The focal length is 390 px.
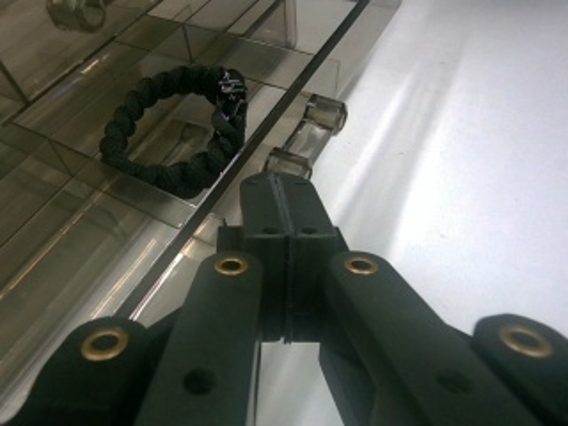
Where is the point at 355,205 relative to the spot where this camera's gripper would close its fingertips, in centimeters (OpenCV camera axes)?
(3.4, 0.1, 5.3)

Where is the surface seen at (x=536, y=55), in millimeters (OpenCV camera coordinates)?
(130, -82, 211)

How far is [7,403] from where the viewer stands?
0.12 metres

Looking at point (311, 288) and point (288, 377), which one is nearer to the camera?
point (311, 288)

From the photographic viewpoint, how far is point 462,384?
0.05m

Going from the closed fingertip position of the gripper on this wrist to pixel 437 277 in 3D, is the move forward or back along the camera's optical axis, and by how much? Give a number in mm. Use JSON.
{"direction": "forward", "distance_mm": 31}

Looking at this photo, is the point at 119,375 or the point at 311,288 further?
the point at 311,288

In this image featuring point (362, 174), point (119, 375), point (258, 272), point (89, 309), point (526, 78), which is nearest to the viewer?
point (119, 375)

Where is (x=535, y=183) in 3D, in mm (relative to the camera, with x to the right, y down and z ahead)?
(99, -12, 161)

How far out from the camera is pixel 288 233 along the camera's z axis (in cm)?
8.2

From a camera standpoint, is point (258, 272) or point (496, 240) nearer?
point (258, 272)

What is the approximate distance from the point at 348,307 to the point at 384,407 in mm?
16

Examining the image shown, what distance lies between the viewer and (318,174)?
6.76 inches

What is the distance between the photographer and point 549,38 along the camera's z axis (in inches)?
8.66

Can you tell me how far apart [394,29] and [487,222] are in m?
0.14

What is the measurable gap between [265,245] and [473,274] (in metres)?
0.09

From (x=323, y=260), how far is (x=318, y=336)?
0.061 feet

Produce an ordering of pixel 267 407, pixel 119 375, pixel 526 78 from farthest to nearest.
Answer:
pixel 526 78
pixel 267 407
pixel 119 375

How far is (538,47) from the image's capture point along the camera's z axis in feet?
0.71

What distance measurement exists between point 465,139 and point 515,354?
14.0 centimetres

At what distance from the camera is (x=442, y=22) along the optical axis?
0.24 meters

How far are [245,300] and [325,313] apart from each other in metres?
0.02

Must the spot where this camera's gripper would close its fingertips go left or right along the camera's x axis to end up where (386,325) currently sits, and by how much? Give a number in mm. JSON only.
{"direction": "right", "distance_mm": 21}

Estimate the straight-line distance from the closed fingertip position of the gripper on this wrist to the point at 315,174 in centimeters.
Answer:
6.8

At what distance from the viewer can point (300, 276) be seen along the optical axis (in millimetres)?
84

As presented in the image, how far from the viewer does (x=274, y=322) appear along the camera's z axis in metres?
0.09

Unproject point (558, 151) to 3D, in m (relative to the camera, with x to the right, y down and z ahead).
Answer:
(0.114, -0.026, 0.171)
